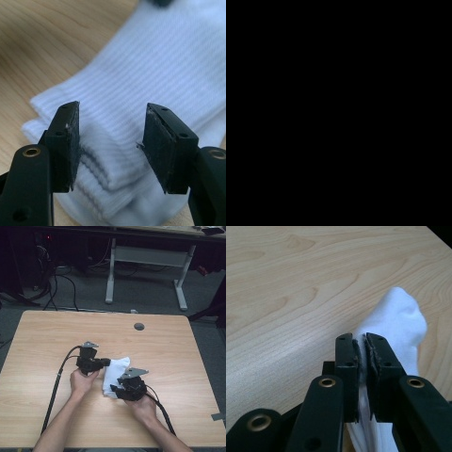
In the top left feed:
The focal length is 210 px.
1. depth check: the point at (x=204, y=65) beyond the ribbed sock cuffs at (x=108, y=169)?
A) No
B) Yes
B
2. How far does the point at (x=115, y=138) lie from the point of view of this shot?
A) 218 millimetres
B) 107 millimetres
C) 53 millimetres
B
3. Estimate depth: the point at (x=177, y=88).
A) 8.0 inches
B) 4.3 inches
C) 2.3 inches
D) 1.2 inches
B
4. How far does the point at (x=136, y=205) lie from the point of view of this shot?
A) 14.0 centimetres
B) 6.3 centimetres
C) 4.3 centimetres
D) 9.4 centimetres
D
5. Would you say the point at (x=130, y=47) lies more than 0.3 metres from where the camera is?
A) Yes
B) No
B
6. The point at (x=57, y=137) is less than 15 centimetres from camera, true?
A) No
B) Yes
B
